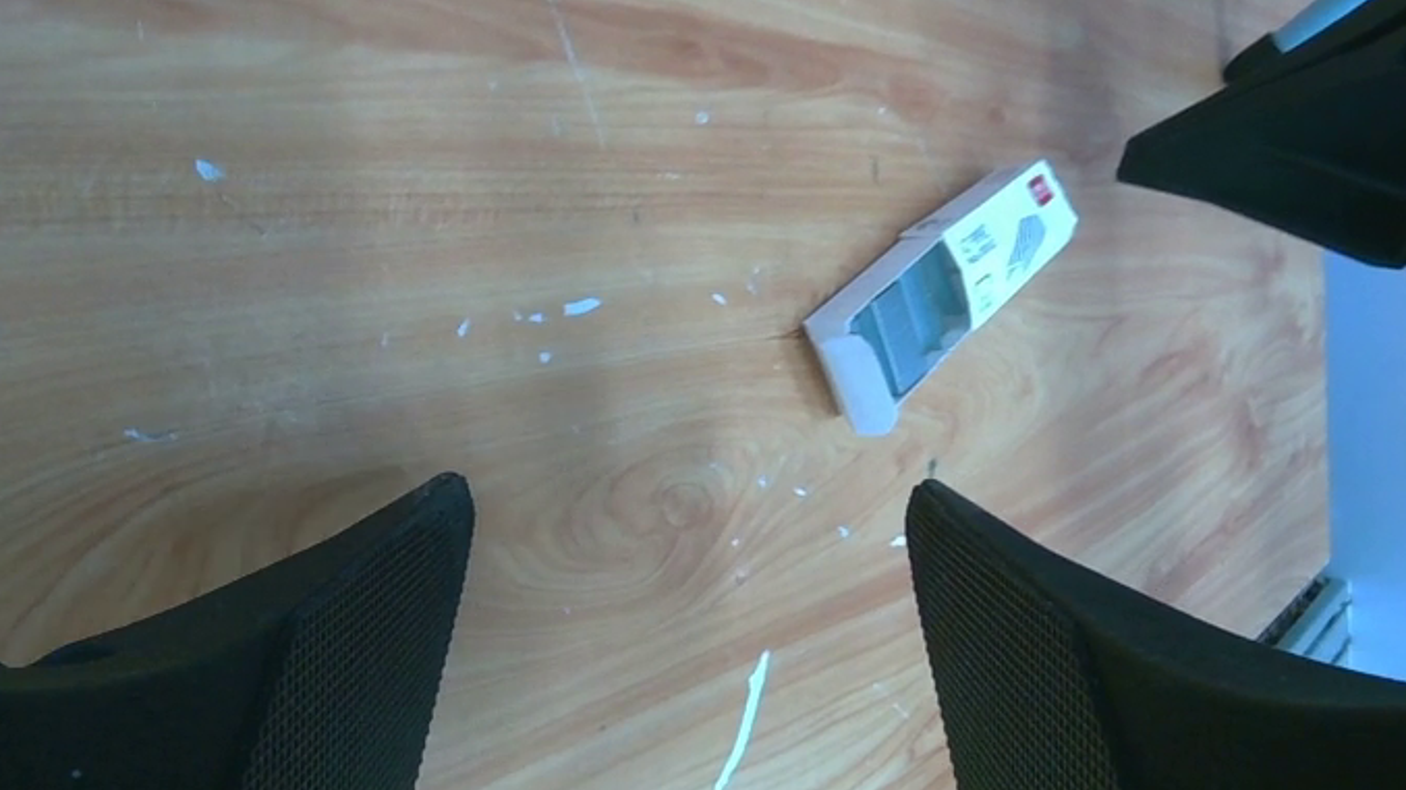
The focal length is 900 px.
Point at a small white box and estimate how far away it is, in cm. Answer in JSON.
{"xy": [884, 332], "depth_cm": 22.3}
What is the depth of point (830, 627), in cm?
23.4
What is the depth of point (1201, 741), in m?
0.063
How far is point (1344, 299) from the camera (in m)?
0.594
